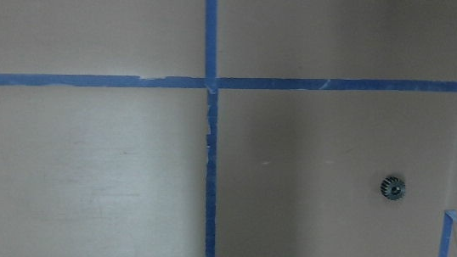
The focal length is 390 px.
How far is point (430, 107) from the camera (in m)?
0.38
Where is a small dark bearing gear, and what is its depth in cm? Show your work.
Position in the image: (393, 188)
Opposite edges: (380, 188), (404, 188)
Size in pixels = 404 - 380 = 24 px
Actual size ≈ 2.3 cm
Depth = focal length · actual size / size in pixels = 390 · 2.3 / 24 = 37.4 cm
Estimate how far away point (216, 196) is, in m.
0.38
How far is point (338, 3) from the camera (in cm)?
34.8
